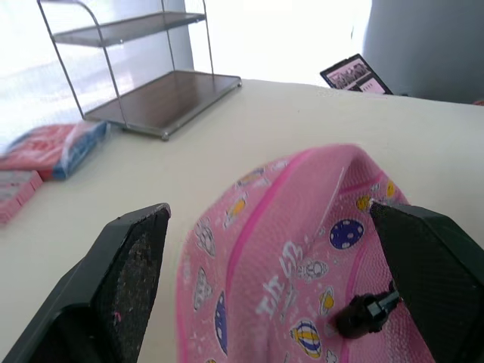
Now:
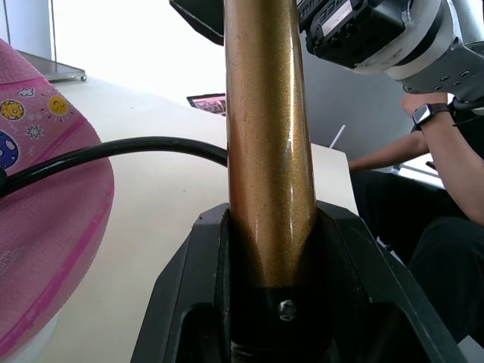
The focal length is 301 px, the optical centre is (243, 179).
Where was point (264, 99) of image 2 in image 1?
out of view
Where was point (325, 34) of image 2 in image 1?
out of view
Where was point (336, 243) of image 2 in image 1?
on the gripper
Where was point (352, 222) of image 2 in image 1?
on the gripper
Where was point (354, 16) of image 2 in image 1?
out of view
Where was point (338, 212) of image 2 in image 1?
on the gripper
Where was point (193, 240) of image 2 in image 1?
on the gripper
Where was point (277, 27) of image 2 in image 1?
out of view
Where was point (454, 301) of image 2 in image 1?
out of view
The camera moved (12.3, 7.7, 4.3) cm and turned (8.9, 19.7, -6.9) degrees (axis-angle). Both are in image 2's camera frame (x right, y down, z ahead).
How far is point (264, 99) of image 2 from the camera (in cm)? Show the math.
In image 1: out of view, so can't triangulate
Estimated depth ≈ 8.3 cm
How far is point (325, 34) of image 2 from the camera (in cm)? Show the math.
In image 1: out of view, so can't triangulate
Estimated depth ≈ 15.4 cm
